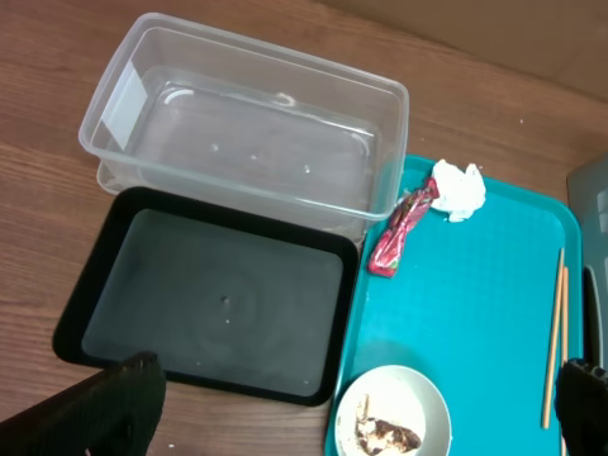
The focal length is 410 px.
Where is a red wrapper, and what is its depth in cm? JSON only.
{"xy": [388, 253], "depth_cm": 49.9}
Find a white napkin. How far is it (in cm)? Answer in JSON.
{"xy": [460, 185], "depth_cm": 54.8}
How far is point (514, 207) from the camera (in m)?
0.59
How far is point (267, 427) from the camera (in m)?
0.42
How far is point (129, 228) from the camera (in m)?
0.46
